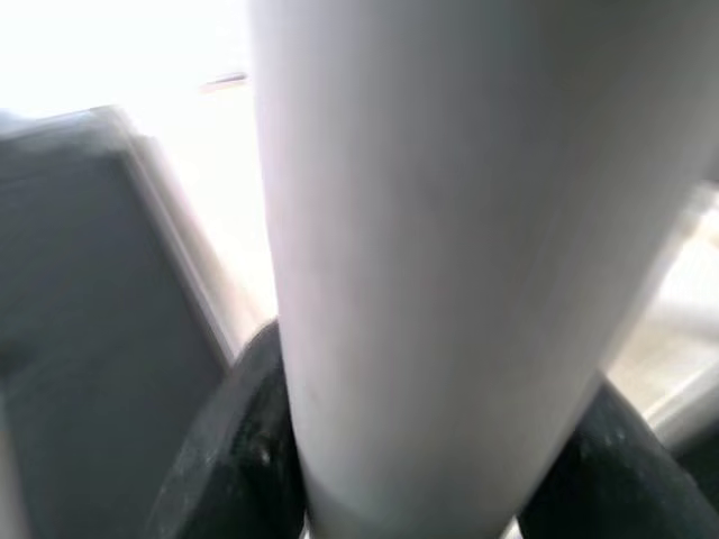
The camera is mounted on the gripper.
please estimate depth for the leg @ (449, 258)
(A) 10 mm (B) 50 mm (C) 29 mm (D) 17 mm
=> (B) 50 mm
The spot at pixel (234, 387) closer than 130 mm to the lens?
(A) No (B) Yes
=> (B) Yes
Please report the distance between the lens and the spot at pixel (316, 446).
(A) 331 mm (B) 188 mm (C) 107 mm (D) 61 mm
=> (D) 61 mm
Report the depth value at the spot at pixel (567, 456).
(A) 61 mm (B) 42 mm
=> (A) 61 mm
